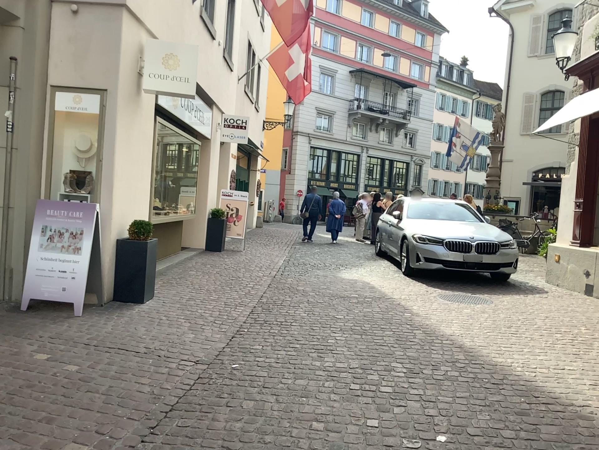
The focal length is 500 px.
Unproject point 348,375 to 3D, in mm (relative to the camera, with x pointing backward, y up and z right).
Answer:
(-3787, -1138, 410)

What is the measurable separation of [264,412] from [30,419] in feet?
4.41

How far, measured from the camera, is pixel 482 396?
11.2 feet

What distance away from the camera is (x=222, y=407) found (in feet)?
10.4

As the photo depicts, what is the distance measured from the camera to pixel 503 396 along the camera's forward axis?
11.2 ft

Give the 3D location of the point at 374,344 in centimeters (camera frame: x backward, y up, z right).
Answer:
(-458, -110, 73)

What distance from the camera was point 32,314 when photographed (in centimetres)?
489

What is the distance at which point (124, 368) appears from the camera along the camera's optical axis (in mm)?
3699

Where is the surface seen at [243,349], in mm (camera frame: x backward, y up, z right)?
(-4336, -1078, -447)

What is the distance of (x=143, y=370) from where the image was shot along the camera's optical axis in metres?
3.69

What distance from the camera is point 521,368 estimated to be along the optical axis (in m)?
3.99

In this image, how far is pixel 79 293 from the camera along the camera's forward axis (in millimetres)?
4883

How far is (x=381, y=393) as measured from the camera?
3.44 metres

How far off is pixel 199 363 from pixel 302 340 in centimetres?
111
